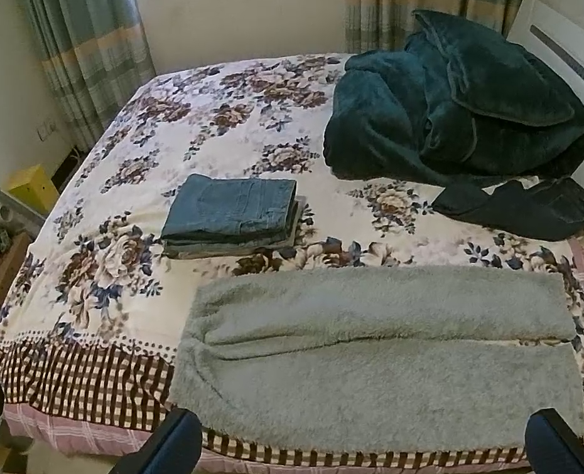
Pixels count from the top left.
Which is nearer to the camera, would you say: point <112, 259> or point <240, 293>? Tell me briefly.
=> Looking at point <112, 259> and point <240, 293>, what sits nearer the lens is point <240, 293>.
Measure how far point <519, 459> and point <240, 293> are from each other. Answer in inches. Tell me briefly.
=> The segment joining point <519, 459> and point <240, 293> has a length of 27.7 inches.
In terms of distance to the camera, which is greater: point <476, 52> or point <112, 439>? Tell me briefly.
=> Seen from the camera, of point <476, 52> and point <112, 439> the further one is point <476, 52>.
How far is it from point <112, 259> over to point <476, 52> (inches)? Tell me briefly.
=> The distance separating point <112, 259> and point <476, 52> is roughly 48.0 inches.
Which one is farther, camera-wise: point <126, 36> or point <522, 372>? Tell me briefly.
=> Looking at point <126, 36> and point <522, 372>, the one further back is point <126, 36>.
